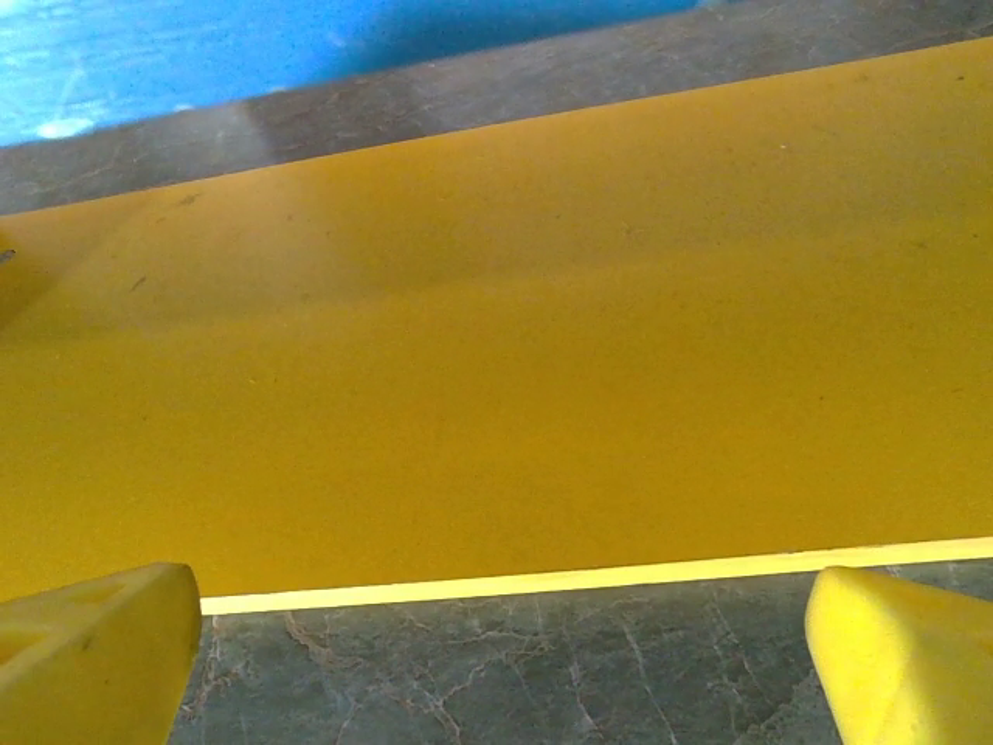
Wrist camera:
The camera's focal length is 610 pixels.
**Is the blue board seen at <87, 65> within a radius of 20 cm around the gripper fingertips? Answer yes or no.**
no

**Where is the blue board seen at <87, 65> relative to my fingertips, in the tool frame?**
left by 25.3 cm; up by 7.7 cm; forward by 34.0 cm

